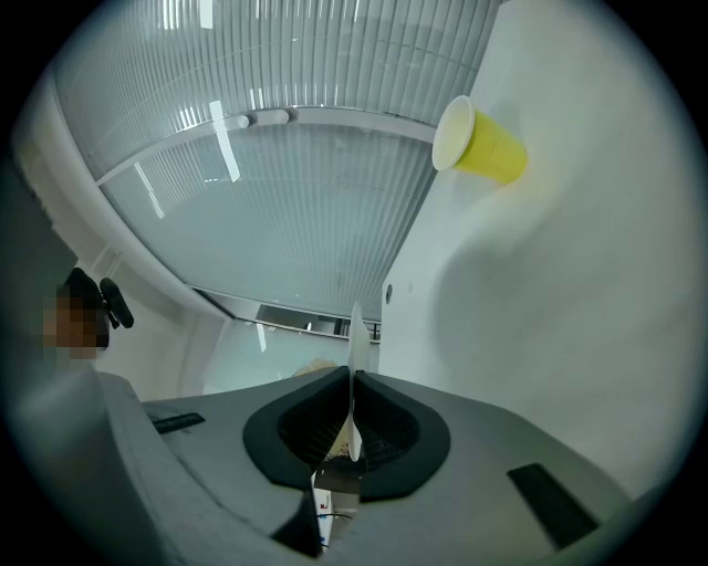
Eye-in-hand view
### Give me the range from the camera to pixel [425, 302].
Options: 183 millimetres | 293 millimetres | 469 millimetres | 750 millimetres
293 millimetres

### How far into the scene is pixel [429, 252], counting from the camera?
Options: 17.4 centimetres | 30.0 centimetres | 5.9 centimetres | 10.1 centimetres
30.0 centimetres

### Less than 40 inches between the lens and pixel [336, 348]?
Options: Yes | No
No

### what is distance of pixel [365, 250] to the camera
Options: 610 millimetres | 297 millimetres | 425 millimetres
610 millimetres

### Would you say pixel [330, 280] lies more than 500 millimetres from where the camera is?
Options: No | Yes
Yes

